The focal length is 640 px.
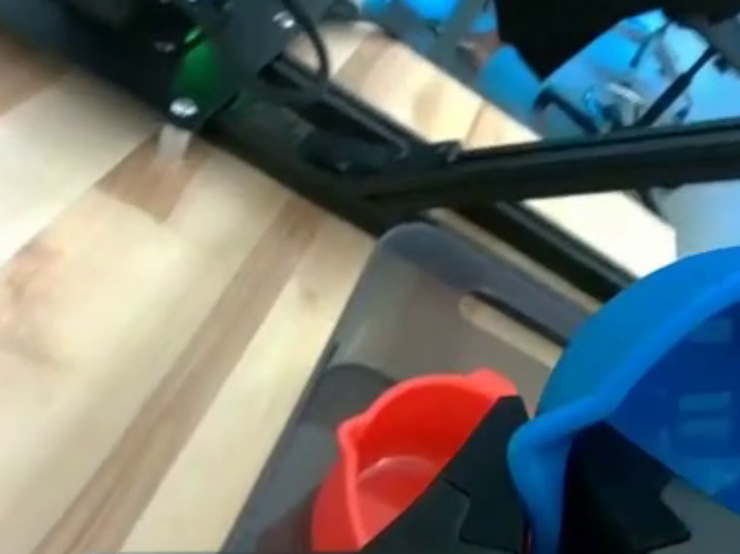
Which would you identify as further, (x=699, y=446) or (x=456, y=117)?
(x=456, y=117)

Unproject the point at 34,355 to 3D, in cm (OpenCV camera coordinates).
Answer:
(-11.2, 2.7, 23.6)

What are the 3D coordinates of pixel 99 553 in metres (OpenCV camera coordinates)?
(-0.082, 0.085, 0.207)

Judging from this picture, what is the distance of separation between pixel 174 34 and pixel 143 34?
0.01 meters

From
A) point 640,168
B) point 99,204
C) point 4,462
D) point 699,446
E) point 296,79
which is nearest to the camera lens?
point 699,446

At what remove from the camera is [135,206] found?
0.953 ft

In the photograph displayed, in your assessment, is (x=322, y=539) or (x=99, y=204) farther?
(x=99, y=204)

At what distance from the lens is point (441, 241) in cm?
33.1

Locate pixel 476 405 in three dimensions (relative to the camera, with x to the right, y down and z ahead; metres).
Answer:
(0.041, 0.049, 0.238)

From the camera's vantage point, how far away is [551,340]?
33.9 centimetres

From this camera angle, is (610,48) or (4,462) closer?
(4,462)

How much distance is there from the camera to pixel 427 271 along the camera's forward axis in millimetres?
335

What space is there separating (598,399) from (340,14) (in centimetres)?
40.8

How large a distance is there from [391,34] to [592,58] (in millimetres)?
2345

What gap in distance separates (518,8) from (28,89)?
1951mm

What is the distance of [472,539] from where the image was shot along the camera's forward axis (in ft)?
0.19

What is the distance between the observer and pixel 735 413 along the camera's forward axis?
0.12m

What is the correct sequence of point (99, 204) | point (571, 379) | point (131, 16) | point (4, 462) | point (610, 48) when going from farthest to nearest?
point (610, 48) > point (131, 16) > point (99, 204) > point (4, 462) > point (571, 379)

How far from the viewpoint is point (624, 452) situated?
0.248 ft

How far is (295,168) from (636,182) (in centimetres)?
16.1

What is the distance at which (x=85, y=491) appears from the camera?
21.5cm

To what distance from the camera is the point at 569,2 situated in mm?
1845

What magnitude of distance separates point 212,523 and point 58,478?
0.05 m
